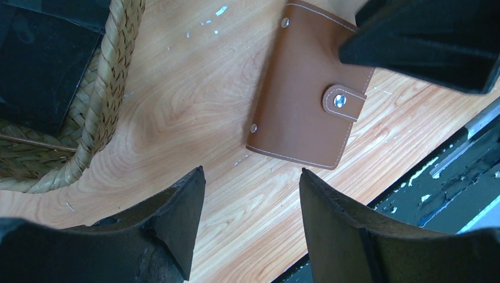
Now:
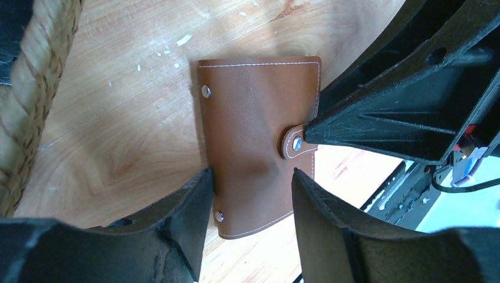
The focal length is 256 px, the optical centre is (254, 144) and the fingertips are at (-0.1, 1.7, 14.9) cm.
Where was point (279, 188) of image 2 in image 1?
[311, 134]
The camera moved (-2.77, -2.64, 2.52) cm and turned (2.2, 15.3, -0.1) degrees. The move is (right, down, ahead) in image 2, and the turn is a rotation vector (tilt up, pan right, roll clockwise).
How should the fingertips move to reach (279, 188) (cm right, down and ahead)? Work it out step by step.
Same point in image 1: (311, 134)
Lens distortion: small
Without the rotation = (311, 134) rotated by (-2.2, -15.3, 0.1) degrees = (242, 144)
Shift in y = 144 - 188 = -44 px
Pixels from centre = 144 - 144 = 0 px
Depth = (focal length × move down - pixels from centre × move ahead) / shift = (256 × (-2.64) - 0 × 2.52) / (-44) = (-675.84 - 0) / (-44) = -675.84 / (-44) = 15.4 cm
Right of the camera = (x - centre x) × depth / focal length = (279 - 254) × 15.4 / 256 = 1.5 cm
Down from the camera = (y - centre y) × depth / focal length = (188 - 144) × 15.4 / 256 = 2.6 cm
From the fingertips = (right, down, depth) - fingertips = (1.5, 2.6, 15.4) - (-0.1, 1.7, 14.9) = (1.6, 0.9, 0.5) cm
Would closing now pinch that exact spot? yes
